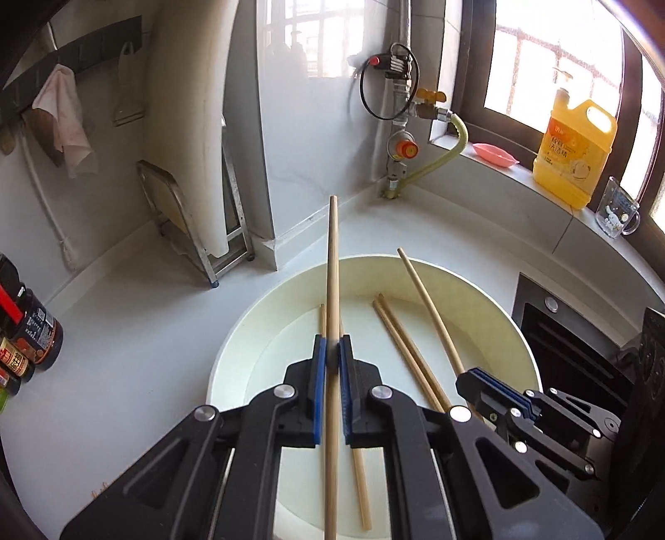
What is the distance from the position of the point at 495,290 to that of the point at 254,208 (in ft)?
1.240

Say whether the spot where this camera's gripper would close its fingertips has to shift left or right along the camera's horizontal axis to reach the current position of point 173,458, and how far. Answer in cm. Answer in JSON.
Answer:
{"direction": "left", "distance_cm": 4.4}

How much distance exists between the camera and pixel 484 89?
375mm

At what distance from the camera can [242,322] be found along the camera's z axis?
0.672 feet

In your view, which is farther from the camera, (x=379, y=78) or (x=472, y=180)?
(x=472, y=180)

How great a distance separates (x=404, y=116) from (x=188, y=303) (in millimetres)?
452

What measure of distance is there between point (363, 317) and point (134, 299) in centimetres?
34.7

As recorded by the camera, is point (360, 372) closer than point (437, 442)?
No

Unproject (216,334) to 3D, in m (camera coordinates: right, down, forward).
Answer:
(-0.141, 0.069, 0.284)

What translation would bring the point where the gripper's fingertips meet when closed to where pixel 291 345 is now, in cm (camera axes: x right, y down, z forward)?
(-4.1, 3.4, 12.1)

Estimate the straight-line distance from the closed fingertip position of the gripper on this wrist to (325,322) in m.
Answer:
0.135

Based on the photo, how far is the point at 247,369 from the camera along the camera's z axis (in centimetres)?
22.1

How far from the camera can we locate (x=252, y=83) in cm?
19.2

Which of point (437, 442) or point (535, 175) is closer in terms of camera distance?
point (437, 442)

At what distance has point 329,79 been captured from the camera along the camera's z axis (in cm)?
25.6

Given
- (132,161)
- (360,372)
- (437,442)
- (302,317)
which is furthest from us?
(132,161)

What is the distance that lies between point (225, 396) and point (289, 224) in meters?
0.247

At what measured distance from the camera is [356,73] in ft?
0.922

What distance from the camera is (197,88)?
15.7 cm

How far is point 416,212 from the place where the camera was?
47.7 centimetres

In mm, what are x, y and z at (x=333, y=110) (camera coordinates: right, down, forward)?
(2, -231, 295)

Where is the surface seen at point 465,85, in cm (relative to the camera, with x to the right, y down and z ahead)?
(29.8, -43.0, 38.3)

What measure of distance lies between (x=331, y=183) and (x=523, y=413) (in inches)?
14.88

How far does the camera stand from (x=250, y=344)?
0.221m

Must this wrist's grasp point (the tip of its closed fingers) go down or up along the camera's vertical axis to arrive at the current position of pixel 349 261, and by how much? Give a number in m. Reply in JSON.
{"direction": "up", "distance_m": 0.053}

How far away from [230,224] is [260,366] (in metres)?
0.192

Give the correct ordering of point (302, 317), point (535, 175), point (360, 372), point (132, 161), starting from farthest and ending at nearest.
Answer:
point (535, 175), point (132, 161), point (302, 317), point (360, 372)
